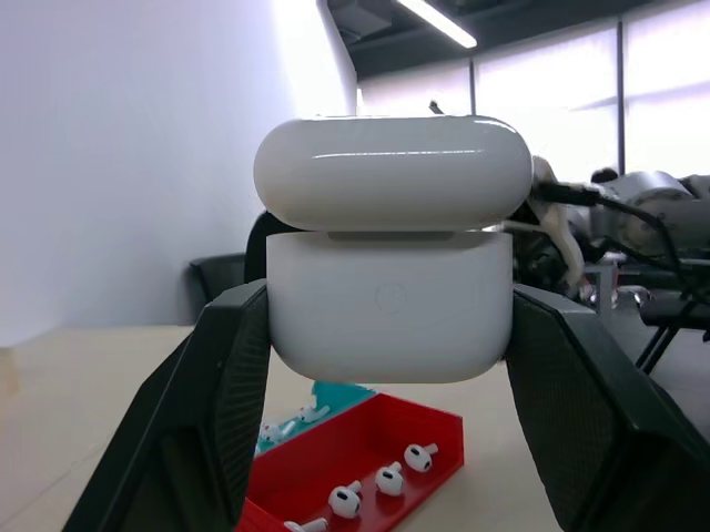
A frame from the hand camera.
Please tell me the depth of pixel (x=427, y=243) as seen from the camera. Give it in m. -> 0.086
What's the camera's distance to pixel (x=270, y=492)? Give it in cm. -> 25.7
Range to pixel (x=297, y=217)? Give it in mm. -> 81
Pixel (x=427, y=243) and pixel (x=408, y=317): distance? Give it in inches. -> 0.6
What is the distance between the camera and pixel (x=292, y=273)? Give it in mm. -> 89
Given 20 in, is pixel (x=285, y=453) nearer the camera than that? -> yes
